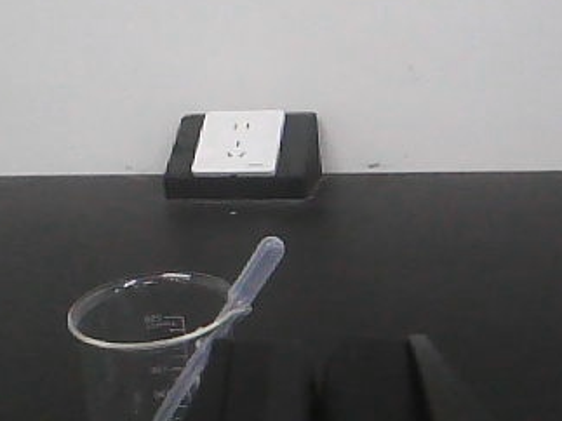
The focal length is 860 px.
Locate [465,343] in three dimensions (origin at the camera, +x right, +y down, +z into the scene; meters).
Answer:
(0.113, 0.082, 0.526)

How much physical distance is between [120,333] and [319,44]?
0.513 m

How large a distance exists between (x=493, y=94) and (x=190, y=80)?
31.3 cm

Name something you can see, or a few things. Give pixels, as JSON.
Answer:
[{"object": "transparent chemical", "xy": [218, 327]}, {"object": "clear glass beaker", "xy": [136, 376]}]

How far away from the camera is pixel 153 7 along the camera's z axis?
2.896 ft

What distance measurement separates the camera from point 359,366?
107mm

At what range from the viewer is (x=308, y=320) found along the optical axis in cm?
57.5

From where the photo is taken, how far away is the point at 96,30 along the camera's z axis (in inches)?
35.56

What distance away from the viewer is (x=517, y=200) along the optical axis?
2.529 ft

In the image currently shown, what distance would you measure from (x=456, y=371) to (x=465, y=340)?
3.8 centimetres

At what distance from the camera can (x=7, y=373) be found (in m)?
0.541

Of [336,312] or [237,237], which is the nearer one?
[336,312]

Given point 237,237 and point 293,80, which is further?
point 293,80

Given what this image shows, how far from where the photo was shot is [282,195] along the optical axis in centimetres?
82.8

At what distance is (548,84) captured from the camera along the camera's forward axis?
32.72 inches

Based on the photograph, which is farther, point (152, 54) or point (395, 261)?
point (152, 54)

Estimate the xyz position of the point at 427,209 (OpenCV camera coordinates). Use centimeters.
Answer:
(13.2, -0.1, 77.0)

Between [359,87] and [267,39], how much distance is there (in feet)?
0.350
